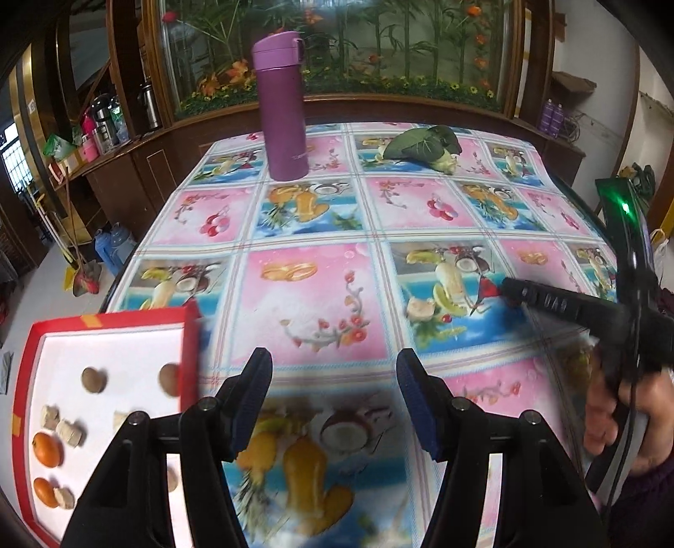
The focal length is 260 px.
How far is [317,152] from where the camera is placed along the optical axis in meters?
0.424

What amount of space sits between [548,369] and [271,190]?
0.399 metres

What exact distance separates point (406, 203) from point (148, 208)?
143.8cm

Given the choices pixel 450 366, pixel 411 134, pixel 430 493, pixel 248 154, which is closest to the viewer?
pixel 430 493

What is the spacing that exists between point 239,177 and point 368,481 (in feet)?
1.422

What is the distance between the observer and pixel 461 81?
0.910m

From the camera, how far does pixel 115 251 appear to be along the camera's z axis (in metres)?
1.099

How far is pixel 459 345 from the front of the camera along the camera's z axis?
192mm

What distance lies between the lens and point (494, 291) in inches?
8.83

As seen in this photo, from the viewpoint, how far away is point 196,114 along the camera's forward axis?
958mm

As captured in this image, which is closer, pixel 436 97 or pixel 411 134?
pixel 411 134

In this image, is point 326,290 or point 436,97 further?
point 436,97

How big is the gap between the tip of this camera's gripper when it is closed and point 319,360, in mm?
64

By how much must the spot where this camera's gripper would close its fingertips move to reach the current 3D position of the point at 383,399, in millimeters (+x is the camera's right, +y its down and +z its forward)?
(35, 46, 38)

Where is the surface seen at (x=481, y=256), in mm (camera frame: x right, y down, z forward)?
(163, -32, 254)

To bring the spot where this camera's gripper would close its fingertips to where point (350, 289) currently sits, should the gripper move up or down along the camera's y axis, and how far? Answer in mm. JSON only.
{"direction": "up", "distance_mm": 31}

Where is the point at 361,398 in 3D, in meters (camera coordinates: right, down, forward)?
(0.019, 0.080, 0.170)

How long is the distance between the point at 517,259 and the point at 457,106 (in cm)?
117.8

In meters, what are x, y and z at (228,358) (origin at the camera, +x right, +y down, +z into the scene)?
(-0.085, 0.059, 0.191)

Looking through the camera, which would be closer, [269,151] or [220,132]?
[269,151]

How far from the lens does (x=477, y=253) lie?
257 millimetres

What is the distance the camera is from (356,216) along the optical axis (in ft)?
0.985

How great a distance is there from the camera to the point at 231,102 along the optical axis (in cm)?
94.5

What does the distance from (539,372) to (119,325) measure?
38.3 cm

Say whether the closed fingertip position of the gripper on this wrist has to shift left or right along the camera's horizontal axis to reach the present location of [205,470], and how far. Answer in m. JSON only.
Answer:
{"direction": "left", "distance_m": 0.032}

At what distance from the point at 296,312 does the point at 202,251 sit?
0.146 metres

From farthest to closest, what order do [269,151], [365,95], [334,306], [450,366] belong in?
1. [365,95]
2. [269,151]
3. [334,306]
4. [450,366]
